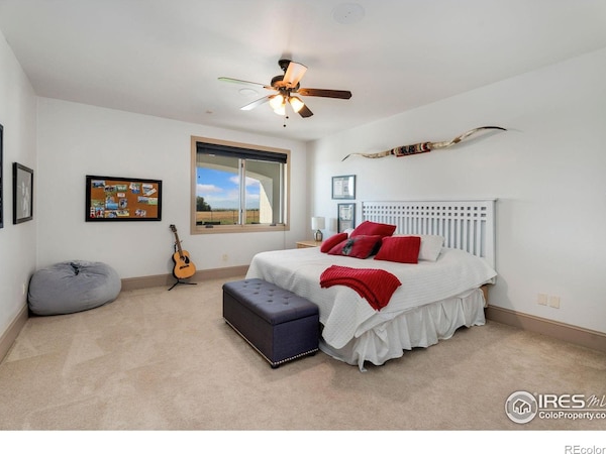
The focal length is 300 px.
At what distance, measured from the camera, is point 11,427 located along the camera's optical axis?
1601mm

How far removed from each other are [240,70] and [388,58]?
1.39 metres

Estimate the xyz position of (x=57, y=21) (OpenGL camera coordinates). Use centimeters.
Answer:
(-182, 152, -225)

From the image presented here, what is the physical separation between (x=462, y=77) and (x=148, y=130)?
4128 millimetres

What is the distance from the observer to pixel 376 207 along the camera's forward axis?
4524 mm

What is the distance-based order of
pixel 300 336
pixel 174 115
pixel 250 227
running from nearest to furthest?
pixel 300 336 → pixel 174 115 → pixel 250 227

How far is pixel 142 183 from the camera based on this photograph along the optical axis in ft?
14.5

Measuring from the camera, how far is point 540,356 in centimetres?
242

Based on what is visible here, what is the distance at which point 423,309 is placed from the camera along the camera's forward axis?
8.59ft

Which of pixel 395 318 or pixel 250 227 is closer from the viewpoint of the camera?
pixel 395 318

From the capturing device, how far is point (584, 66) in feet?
8.53

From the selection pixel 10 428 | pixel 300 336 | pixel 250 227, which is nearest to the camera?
pixel 10 428

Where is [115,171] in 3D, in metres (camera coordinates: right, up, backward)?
(-2.62, 0.78, -4.24)

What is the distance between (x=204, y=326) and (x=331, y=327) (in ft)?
4.87

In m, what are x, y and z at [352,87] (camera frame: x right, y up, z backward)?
(0.55, 1.54, -3.29)

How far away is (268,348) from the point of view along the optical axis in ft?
7.35

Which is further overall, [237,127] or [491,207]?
[237,127]

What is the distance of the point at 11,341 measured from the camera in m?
2.59

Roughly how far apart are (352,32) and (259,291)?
228cm

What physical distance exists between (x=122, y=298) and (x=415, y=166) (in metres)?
4.25

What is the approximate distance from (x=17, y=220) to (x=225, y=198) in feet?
9.44

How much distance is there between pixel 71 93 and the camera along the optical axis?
3.62 meters

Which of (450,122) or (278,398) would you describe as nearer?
(278,398)
